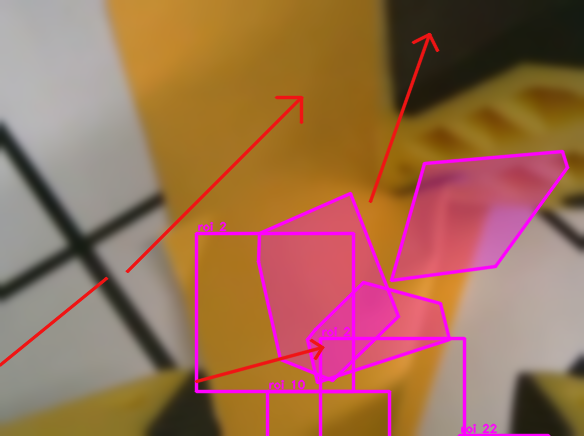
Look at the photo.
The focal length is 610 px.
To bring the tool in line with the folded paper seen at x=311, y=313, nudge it left.
